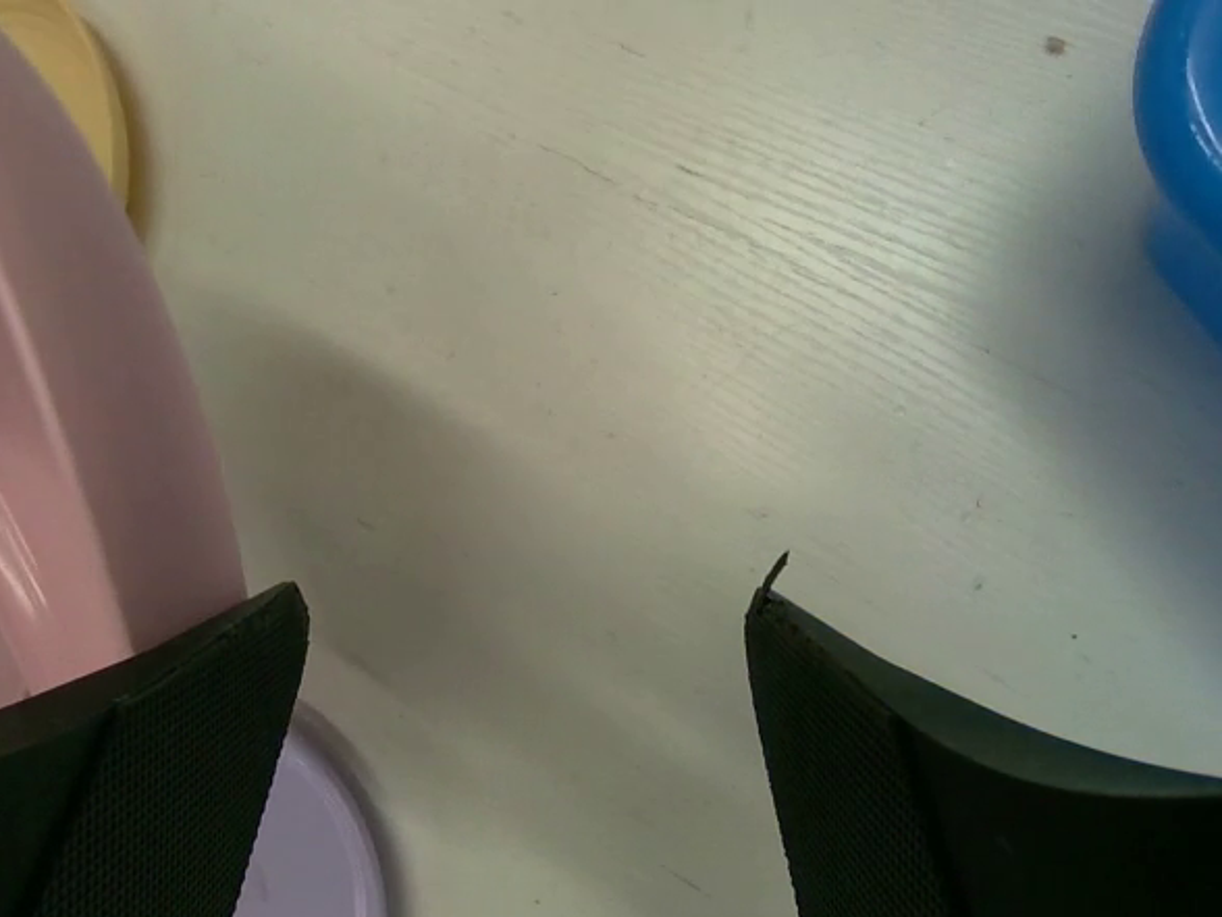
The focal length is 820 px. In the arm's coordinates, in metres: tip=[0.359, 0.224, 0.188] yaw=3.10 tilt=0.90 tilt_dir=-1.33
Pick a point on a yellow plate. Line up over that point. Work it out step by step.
Yellow plate: at (46, 30)
Where the gripper would land: (691, 542)
Offset right in the image ≈ -0.315 m
Offset up in the image ≈ 0.241 m
Image right, in the arm's axes = (cos(yaw), sin(yaw)) = (cos(3.10), sin(3.10)) = (-0.999, 0.042)
Image up, in the arm's axes = (-sin(yaw), cos(yaw)) = (-0.042, -0.999)
Move = offset right × image right + offset up × image up = -0.315 × (-0.999, 0.042) + 0.241 × (-0.042, -0.999) = (0.305, -0.254) m
New position = tip + move = (0.359, 0.224) + (0.305, -0.254) = (0.664, -0.030) m
Length of the move = √(0.305² + (-0.254)²) = 0.397 m
Lined up to begin with (within 0.02 m)? 0.397 ≥ 0.02, so no
